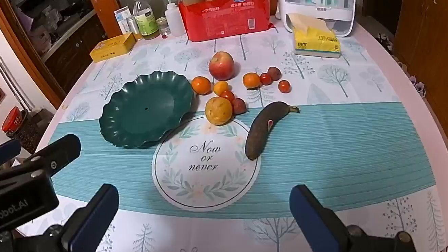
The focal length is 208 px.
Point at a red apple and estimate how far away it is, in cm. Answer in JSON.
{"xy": [221, 65], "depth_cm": 47.3}
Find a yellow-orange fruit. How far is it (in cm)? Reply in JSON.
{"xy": [219, 111], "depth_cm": 39.0}
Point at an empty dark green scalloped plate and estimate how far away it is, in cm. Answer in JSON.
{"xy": [121, 126], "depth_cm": 47.2}
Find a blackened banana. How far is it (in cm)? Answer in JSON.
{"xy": [262, 129], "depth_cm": 36.0}
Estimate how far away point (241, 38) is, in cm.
63.1
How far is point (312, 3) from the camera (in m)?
0.498
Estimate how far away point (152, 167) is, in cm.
38.7
